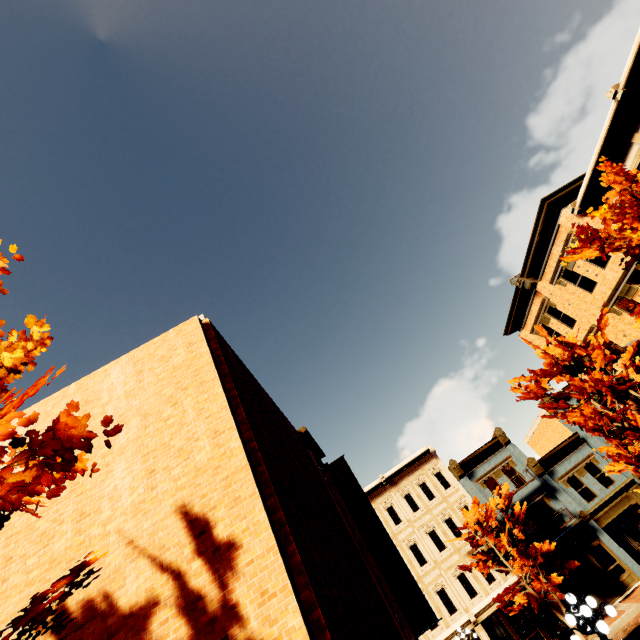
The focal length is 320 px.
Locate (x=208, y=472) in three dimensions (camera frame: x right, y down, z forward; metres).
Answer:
(-1.70, 2.33, 4.88)

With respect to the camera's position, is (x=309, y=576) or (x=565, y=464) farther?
(x=565, y=464)

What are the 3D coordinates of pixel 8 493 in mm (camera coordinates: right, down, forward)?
(-1673, 932, 1719)

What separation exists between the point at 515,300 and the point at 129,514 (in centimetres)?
2435

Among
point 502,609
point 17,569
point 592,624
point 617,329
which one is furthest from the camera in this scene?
point 502,609

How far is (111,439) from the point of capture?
5.75 meters

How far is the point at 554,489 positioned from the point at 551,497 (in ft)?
2.08

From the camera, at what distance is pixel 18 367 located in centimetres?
361

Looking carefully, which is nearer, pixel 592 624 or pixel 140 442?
pixel 140 442

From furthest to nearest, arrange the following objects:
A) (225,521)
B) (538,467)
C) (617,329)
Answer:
(538,467) → (617,329) → (225,521)

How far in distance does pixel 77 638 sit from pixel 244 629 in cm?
221

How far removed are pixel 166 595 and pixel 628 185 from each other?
11708 mm

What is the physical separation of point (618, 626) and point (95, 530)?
2650cm

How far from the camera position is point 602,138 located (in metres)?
13.3

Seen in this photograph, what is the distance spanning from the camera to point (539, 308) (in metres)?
21.2

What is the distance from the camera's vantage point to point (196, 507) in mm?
4590

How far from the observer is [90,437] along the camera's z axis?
2.06 m

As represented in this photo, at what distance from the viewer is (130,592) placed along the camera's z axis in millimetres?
4109

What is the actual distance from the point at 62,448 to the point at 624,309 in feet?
75.2

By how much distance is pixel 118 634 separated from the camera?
12.6 feet

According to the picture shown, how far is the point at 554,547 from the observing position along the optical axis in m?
20.4

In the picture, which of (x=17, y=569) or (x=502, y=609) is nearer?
(x=17, y=569)

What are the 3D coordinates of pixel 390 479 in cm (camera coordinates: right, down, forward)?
(611, 1382, 2772)
